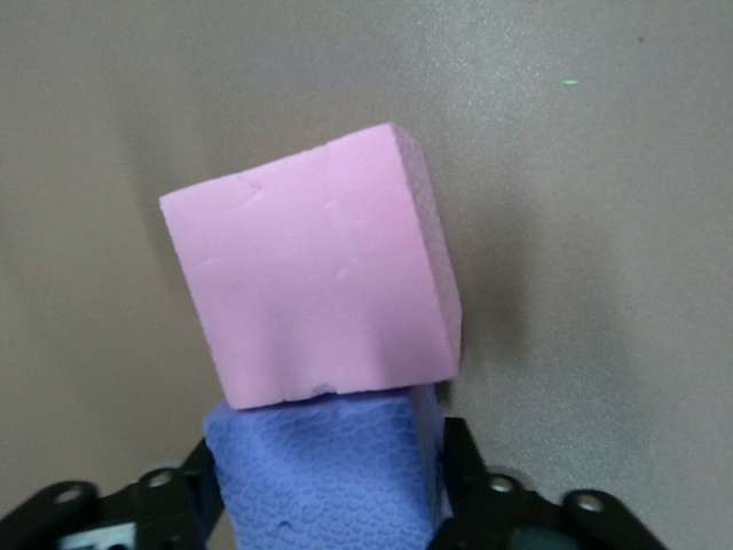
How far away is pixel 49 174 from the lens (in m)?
0.186

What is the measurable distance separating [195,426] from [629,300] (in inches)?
7.15

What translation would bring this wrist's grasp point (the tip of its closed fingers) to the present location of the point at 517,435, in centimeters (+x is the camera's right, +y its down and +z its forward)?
(6.5, -0.4, 0.2)

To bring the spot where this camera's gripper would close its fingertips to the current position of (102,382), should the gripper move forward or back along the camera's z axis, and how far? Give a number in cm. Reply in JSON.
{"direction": "forward", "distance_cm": 3.9}

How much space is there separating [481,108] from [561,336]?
0.271 feet

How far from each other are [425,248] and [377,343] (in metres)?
0.025

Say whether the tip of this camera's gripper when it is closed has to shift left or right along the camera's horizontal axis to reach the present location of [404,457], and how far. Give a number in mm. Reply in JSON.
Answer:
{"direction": "right", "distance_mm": 19}

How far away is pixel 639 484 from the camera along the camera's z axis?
0.160 m

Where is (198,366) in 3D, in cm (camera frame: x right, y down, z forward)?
(-7.4, 3.7, 19.0)

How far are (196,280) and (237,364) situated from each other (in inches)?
0.95

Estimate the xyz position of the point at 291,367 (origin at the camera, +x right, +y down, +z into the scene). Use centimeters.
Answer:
(-2.0, 2.2, 11.1)

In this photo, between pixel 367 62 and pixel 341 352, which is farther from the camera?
pixel 367 62

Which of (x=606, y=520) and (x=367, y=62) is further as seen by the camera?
(x=367, y=62)

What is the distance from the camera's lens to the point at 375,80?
0.151 m

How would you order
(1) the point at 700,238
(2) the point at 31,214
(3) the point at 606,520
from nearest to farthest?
(3) the point at 606,520 < (1) the point at 700,238 < (2) the point at 31,214

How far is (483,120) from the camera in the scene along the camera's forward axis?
5.75 inches

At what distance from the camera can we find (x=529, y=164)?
0.478 ft

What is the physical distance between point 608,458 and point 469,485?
75 millimetres

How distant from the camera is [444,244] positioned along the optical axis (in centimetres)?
15.3

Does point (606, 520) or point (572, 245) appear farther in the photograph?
point (572, 245)

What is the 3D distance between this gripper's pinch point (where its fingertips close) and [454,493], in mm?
51

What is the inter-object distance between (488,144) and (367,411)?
95 mm

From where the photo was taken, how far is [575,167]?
0.469 ft

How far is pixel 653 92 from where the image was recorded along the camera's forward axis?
5.28 inches

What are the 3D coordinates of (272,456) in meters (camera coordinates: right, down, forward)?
(-0.026, 0.047, 0.118)

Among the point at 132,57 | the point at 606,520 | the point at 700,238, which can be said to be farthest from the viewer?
the point at 132,57

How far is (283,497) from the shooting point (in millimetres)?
119
